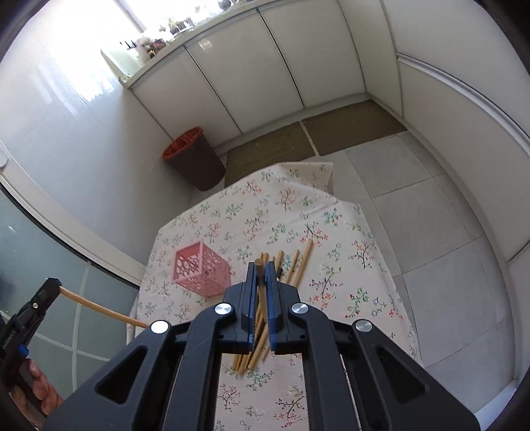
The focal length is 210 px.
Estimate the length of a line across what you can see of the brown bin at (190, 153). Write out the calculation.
True size ≈ 21.1 cm
Edge pixels: (182, 175), (211, 146)
Size in the image = √((211 - 182)² + (175 - 146)²) = 41 px
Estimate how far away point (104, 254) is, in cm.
45.7
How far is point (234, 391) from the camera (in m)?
0.266
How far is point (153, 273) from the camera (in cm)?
53.3
